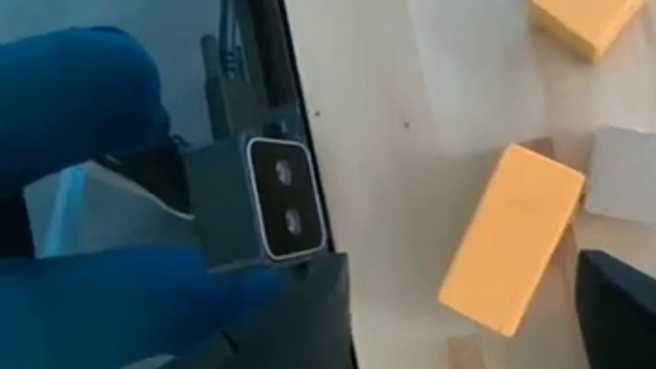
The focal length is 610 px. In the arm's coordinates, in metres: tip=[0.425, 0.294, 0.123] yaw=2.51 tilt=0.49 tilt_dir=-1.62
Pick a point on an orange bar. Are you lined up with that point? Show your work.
Orange bar: at (509, 239)
Where the gripper would land: (527, 241)
Offset right in the image ≈ -0.006 m
Offset up in the image ≈ 0.001 m
Image right, in the arm's axes = (cos(yaw), sin(yaw)) = (cos(2.51), sin(2.51)) = (-0.807, 0.590)
Image up, in the arm's axes = (-sin(yaw), cos(yaw)) = (-0.590, -0.807)
Move = offset right × image right + offset up × image up = -0.006 × (-0.807, 0.590) + 0.001 × (-0.590, -0.807) = (0.004, -0.004) m
Goal = tip + move = (0.425, 0.294) + (0.004, -0.004) = (0.429, 0.290) m
Distance to move = √(0.004² + (-0.004)²) = 0.006 m
Lined up (within 0.02 m)? 0.006 < 0.02, so yes
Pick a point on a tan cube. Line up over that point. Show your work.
Tan cube: at (638, 176)
Where the gripper would land: (527, 241)
Offset right in the image ≈ 0.035 m
Offset up in the image ≈ 0.022 m
Image right, in the arm's axes = (cos(yaw), sin(yaw)) = (cos(2.51), sin(2.51)) = (-0.807, 0.590)
Image up, in the arm's axes = (-sin(yaw), cos(yaw)) = (-0.590, -0.807)
Move = offset right × image right + offset up × image up = 0.035 × (-0.807, 0.590) + 0.022 × (-0.590, -0.807) = (-0.041, 0.003) m
Goal = tip + move = (0.425, 0.294) + (-0.041, 0.003) = (0.384, 0.297) m
Distance to move = √((-0.041)² + 0.003²) = 0.041 m
Lined up before the move (within 0.02 m)? 0.041 ≥ 0.02, so no
